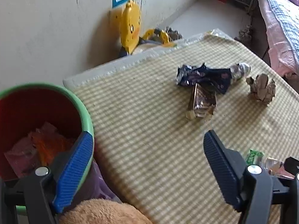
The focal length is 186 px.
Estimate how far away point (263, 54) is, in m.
1.231
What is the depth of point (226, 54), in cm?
50.8
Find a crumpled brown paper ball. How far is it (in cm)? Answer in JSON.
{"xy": [261, 86], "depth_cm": 36.1}
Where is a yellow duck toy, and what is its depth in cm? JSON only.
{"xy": [131, 26], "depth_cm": 77.8}
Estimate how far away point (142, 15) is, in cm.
101.8
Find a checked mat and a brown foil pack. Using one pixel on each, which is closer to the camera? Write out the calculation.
Checked mat: at (150, 137), depth ≈ 30.5 cm
Brown foil pack: at (201, 103), depth ≈ 34.1 cm
Depths: 30.5 < 34.1
Answer: checked mat
